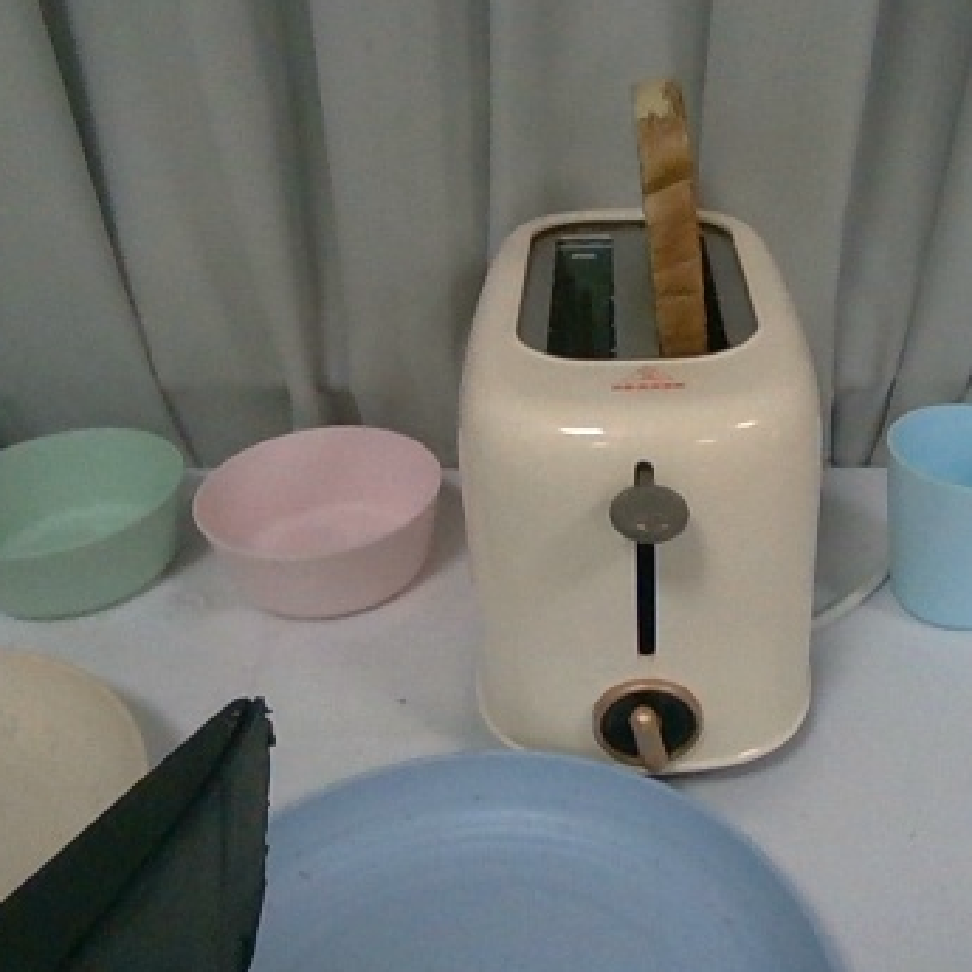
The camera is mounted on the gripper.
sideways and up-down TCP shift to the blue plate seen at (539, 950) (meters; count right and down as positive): -0.03, 0.25
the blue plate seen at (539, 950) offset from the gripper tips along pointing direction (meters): 0.16
